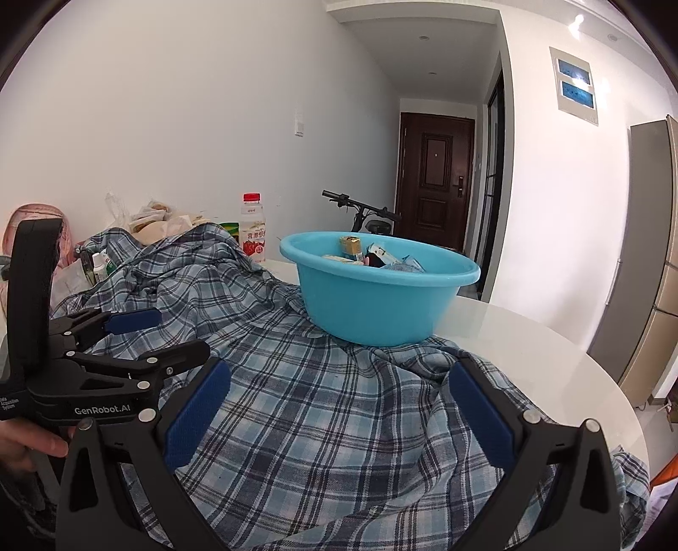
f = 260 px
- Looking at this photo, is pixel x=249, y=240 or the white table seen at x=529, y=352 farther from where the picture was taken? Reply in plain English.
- Probably pixel x=249, y=240.
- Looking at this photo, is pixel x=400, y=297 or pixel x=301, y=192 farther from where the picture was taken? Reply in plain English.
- Probably pixel x=301, y=192.
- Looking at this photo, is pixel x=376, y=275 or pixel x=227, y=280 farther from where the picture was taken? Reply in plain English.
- Probably pixel x=227, y=280.
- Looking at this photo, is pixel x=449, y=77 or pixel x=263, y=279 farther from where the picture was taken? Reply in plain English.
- Probably pixel x=449, y=77.
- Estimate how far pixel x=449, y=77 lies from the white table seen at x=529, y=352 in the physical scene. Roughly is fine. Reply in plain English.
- About 3399 millimeters, straight-line.
